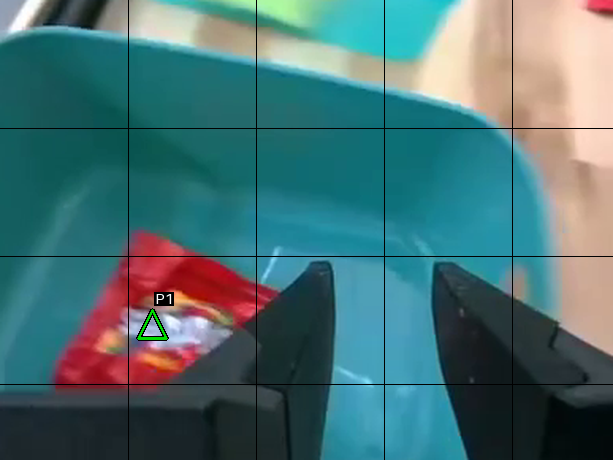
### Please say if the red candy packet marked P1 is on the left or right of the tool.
For the red candy packet marked P1, it's left.

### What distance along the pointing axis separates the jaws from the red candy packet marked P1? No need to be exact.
The red candy packet marked P1 is 3 inches ahead.

